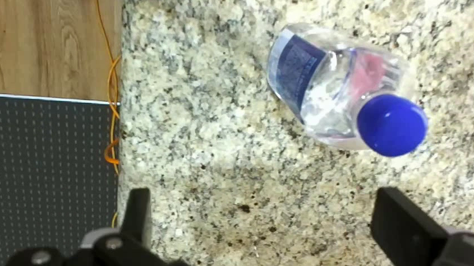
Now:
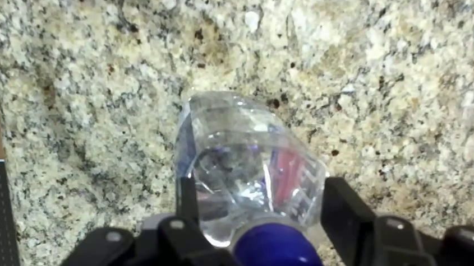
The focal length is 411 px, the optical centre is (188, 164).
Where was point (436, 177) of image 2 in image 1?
[463, 109]
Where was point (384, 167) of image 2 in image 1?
[424, 98]
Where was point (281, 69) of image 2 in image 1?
[357, 9]
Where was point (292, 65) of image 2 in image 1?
[366, 7]
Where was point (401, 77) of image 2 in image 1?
[449, 23]
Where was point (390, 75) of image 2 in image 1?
[441, 21]
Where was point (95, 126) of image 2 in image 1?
[202, 46]
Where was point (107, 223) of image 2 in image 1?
[198, 129]
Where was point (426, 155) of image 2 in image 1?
[458, 90]
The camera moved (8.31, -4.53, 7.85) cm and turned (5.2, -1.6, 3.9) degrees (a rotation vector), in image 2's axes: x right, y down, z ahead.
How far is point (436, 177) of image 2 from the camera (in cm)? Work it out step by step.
Same point in image 1: (463, 109)
Lens distortion: small
Corrected for the turn = (463, 109) rotated by (-5.2, 1.6, -3.9) degrees = (474, 127)
Parallax in y = 127 - 177 = -50 px
Pixels from centre = 127 - 164 = -37 px
Depth = (focal length * move down - pixels from centre * move ahead) / parallax = (411 * (-4.53) - (-37) * 7.85) / (-50) = (-1861.83 - (-290.45)) / (-50) = -1571.38 / (-50) = 31.4 cm
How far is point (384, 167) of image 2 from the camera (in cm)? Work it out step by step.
Same point in image 1: (424, 98)
Lens distortion: small
Corrected for the turn = (424, 98) rotated by (-5.2, 1.6, -3.9) degrees = (433, 119)
Parallax in x = 433 - 384 = 49 px
Pixels from centre = 433 - 188 = 245 px
Depth = (focal length * move right - pixels from centre * move ahead) / parallax = (411 * 8.31 - 245 * 7.85) / 49 = (3415.41 - 1923.25) / 49 = 1492.16 / 49 = 30.5 cm
